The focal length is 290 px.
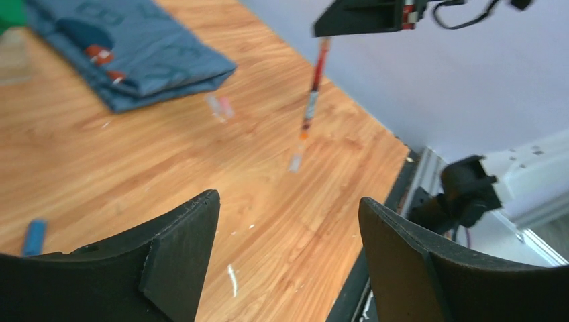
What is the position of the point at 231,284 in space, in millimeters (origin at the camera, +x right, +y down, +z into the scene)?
(-62, 127, 306)

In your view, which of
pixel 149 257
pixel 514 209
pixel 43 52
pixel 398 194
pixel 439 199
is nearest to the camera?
pixel 149 257

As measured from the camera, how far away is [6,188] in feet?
0.861

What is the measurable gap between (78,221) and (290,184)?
0.863 ft

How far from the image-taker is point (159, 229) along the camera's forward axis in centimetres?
9.1

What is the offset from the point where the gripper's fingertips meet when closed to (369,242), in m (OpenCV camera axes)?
(0.035, 0.016, -0.024)

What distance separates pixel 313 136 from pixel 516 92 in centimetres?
46.8

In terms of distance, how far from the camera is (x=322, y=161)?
514mm

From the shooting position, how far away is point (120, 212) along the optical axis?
0.973 ft

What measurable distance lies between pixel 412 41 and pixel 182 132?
0.578m

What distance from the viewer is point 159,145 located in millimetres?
371

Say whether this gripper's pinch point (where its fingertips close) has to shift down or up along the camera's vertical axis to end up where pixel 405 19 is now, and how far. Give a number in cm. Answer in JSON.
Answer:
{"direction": "up", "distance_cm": 15.1}

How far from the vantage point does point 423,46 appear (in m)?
0.675

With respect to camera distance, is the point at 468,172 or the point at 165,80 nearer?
the point at 165,80

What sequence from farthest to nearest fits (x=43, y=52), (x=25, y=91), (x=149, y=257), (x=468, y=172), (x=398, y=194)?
(x=398, y=194), (x=468, y=172), (x=43, y=52), (x=25, y=91), (x=149, y=257)

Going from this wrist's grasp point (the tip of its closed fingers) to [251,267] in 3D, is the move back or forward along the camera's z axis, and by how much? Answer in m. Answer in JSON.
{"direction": "forward", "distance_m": 0.179}

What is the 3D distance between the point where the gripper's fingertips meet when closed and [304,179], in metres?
0.313

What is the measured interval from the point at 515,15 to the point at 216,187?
66.5 cm

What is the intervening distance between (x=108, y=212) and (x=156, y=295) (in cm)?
25.6

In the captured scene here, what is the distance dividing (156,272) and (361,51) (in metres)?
0.776

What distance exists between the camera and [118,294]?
2.50 inches

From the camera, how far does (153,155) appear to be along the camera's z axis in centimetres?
35.8

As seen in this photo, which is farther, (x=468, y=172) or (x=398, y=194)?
(x=398, y=194)

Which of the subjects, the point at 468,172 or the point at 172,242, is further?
the point at 468,172

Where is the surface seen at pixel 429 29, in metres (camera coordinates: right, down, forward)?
(0.318, -0.306, 0.655)

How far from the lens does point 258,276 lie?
12.83 inches

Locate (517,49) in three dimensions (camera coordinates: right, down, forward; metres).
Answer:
(0.471, -0.237, 0.591)
